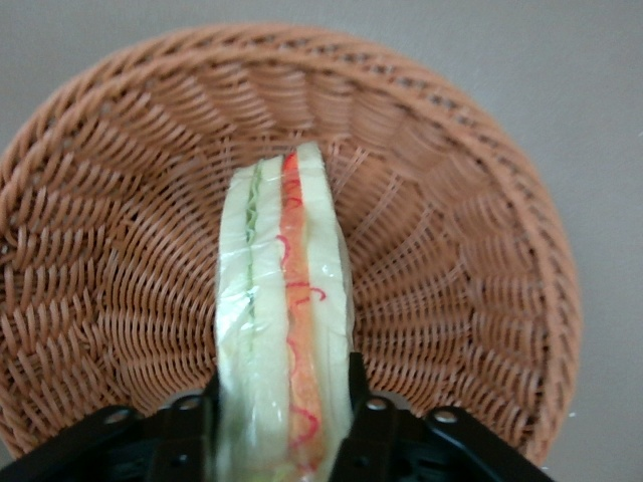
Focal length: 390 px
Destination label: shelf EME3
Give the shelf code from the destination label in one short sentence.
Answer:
The destination shelf is EME3.
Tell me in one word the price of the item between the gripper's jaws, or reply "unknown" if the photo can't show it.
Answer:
Unknown
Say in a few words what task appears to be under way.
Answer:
Picking or placing a wrapped sandwich
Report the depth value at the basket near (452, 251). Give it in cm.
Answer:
21.2 cm.
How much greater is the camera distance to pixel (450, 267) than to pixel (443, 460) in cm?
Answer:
11.6 cm.
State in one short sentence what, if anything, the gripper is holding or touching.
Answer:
The gripper appears to be holding a sandwich in clear wrapping.
